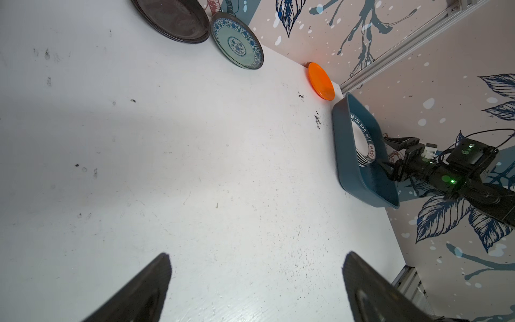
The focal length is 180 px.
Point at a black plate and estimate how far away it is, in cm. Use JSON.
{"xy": [177, 18], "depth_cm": 36.4}
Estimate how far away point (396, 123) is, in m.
0.706
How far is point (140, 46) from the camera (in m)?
0.299
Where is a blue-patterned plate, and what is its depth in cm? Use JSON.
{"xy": [238, 44], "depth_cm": 46.4}
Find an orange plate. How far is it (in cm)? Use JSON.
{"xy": [319, 78], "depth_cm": 69.1}
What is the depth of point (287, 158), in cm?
43.3
